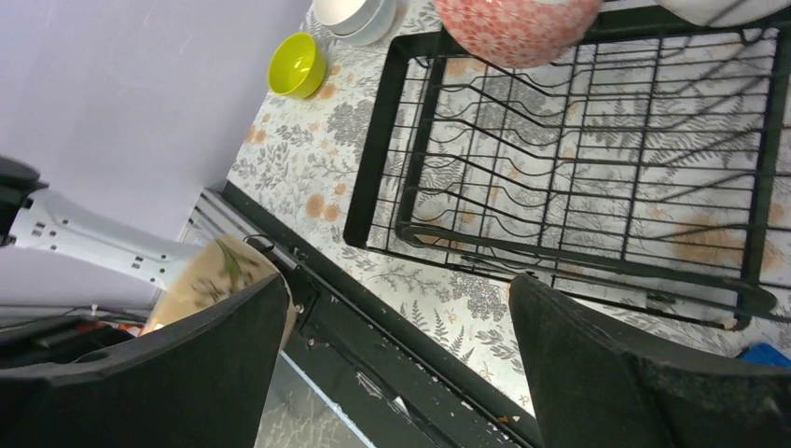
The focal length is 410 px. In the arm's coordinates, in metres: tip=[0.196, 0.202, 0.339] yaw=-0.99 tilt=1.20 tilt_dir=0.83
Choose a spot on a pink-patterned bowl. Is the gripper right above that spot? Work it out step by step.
Pink-patterned bowl: pixel (518, 33)
Going straight down, the gripper lands at: (570, 311)
Offset right in the picture ≈ 0.034 m, after correcting for the viewing angle (in raw pixels, the point is left of the landing spot)
Offset up in the picture ≈ 0.148 m
Picture right, in the arm's axes = (cos(yaw), sin(yaw)) = (cos(-0.99), sin(-0.99)) = (0.549, -0.836)
Picture up, in the arm's axes = (-sin(yaw), cos(yaw)) = (0.836, 0.549)
Move = offset right × picture right + offset up × picture up = 0.034 × (0.549, -0.836) + 0.148 × (0.836, 0.549) = (0.142, 0.053) m
New position = tip + move = (0.196, 0.202) + (0.142, 0.053) = (0.338, 0.255) m
Length of the move = √(0.142² + 0.053²) = 0.152 m
Lined up (within 0.02 m)? 0.152 ≥ 0.02, so no
